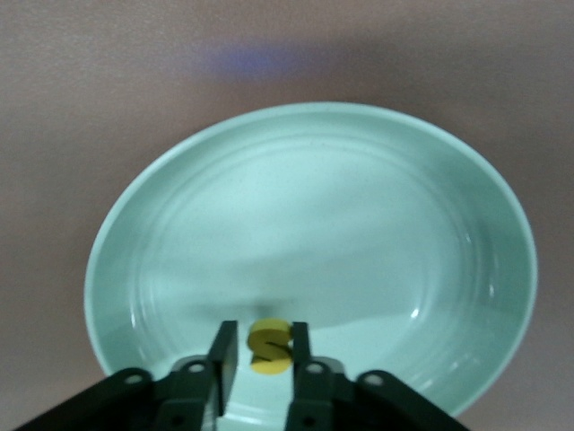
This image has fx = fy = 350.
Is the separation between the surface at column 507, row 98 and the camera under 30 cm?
Yep
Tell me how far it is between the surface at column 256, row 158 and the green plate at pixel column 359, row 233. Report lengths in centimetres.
5.9 cm
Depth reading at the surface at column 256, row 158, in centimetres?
14.1 cm
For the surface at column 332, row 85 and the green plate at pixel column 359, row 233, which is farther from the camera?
The green plate at pixel column 359, row 233
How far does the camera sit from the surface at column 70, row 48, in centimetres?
12.9 cm
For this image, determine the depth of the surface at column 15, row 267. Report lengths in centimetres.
16.8 cm
